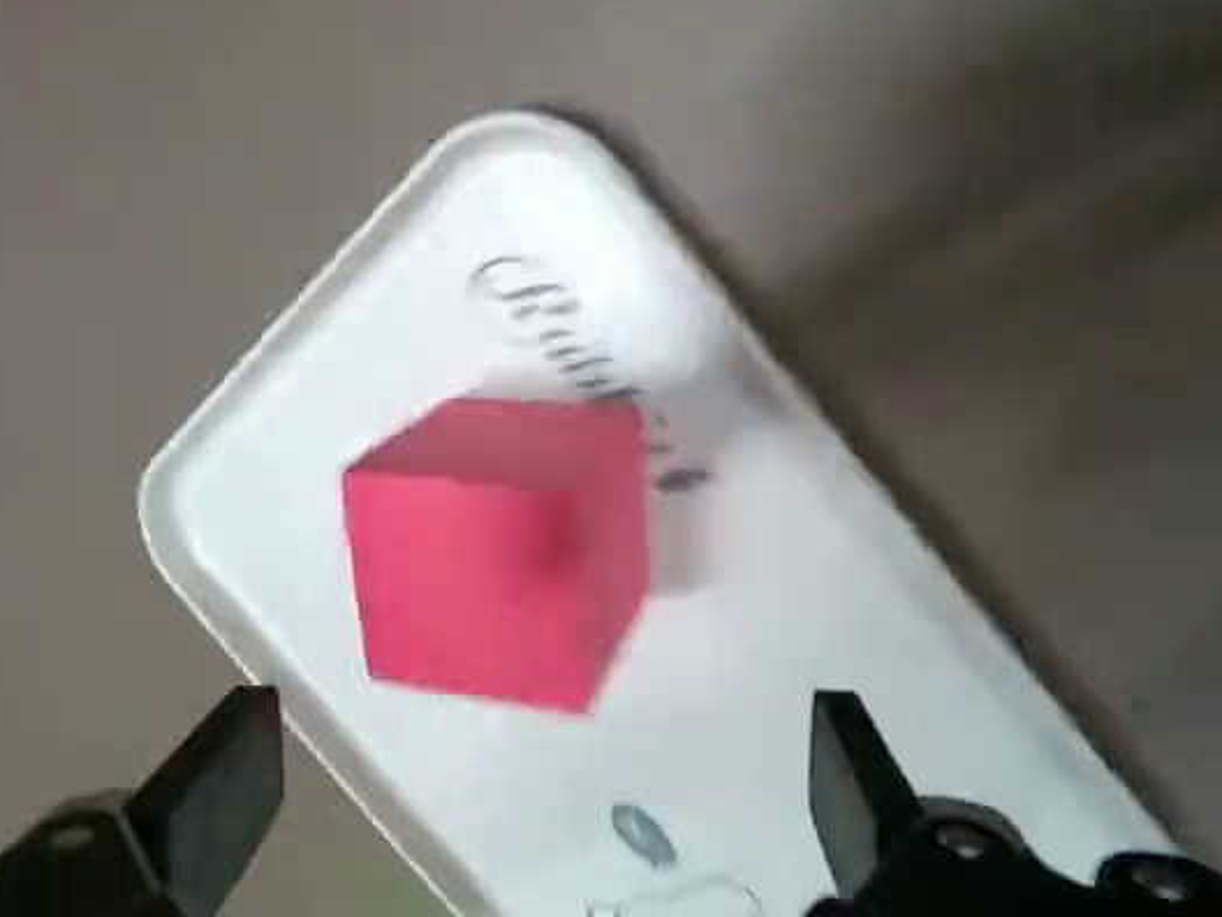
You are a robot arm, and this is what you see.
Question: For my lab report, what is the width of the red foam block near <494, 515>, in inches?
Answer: 3.1 inches

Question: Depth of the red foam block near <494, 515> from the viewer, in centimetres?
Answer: 20.4 centimetres

